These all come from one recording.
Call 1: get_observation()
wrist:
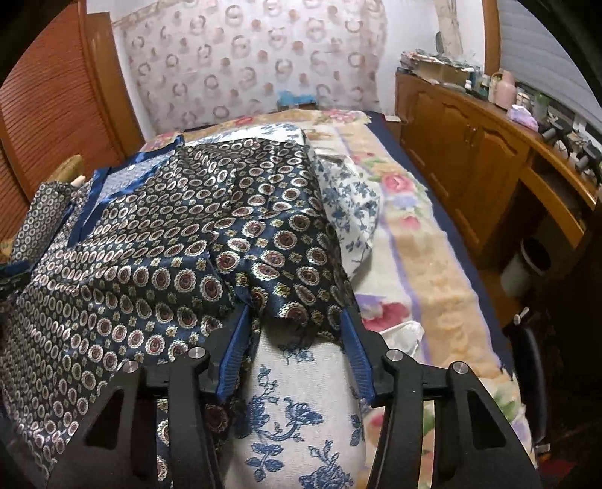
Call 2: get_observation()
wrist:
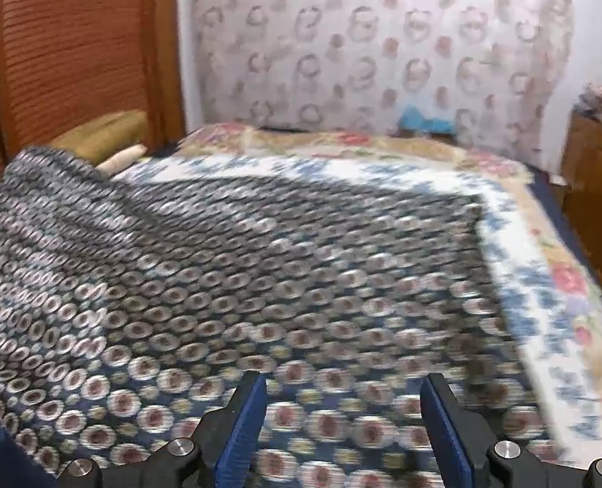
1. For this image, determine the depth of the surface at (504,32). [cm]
149.2
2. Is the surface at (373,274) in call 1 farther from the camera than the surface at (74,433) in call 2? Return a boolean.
true
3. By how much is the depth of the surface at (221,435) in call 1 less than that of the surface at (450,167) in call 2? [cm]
112.2
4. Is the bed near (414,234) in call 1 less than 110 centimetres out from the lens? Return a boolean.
true
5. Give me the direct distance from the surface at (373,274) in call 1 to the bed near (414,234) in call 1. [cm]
17.2
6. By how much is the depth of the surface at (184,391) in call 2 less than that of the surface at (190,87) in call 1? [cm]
139.0
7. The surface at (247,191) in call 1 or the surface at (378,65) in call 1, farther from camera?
surface at (378,65) in call 1
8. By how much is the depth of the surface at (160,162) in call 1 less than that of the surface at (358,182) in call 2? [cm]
9.7
